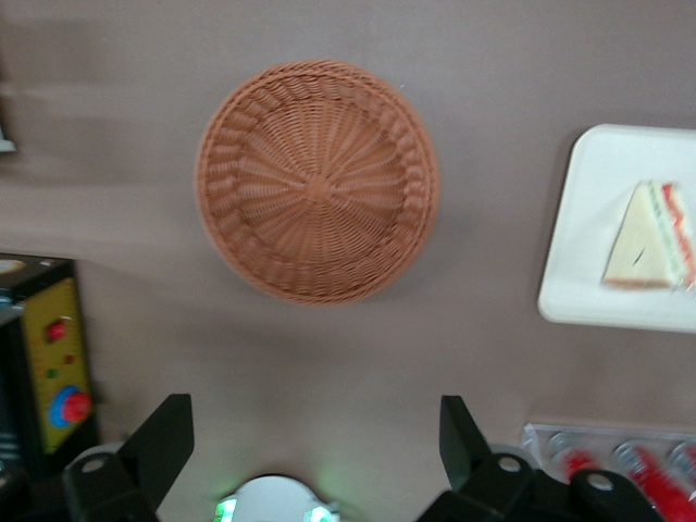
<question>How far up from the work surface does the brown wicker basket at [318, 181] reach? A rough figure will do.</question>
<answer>~6 cm</answer>
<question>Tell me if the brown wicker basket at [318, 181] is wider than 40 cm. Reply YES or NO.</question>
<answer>NO</answer>
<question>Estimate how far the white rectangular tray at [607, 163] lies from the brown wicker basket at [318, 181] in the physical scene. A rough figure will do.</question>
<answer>~37 cm</answer>
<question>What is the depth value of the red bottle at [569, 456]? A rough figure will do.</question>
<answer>~66 cm</answer>
